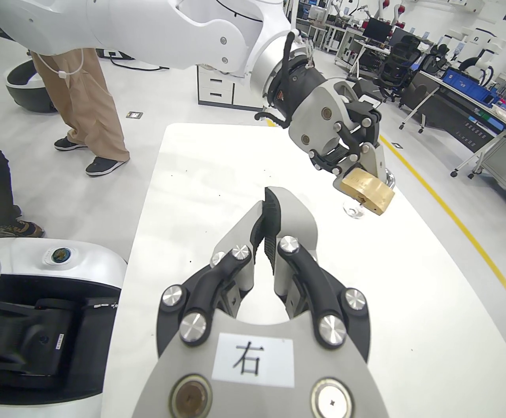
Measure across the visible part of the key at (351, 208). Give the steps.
Real size ≈ 4.8 cm
Edges: (343, 203), (362, 215)
Size in the image = sqrt((362 - 343)^2 + (215 - 203)^2) = 22 px
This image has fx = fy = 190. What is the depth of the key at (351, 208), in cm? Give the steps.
Distance = focal length * real size / size in the image = 190 * 4.8 / 22 = 41.5 cm
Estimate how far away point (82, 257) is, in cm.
53.3
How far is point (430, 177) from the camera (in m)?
1.97
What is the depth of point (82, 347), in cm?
41.7
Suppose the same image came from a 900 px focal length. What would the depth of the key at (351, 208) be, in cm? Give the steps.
Distance = focal length * real size / size in the image = 900 * 4.8 / 22 = 196.4 cm
